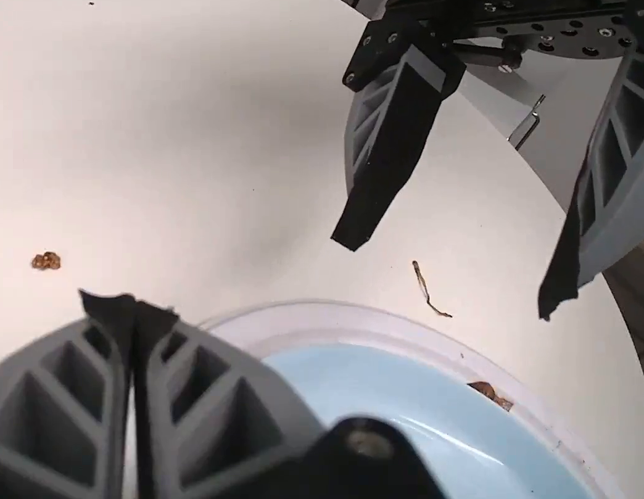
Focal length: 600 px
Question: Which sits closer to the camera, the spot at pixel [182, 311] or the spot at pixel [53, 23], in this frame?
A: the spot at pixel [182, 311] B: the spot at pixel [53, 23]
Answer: A

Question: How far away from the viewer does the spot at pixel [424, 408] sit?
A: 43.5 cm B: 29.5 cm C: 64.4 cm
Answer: B

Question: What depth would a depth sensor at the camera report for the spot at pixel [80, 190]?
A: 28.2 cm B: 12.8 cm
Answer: A

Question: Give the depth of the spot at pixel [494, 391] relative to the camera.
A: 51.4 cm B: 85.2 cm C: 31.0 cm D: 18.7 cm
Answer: C

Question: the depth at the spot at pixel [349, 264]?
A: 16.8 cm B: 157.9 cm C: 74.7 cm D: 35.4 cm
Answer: D

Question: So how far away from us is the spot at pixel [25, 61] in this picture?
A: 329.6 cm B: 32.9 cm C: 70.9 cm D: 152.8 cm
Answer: B

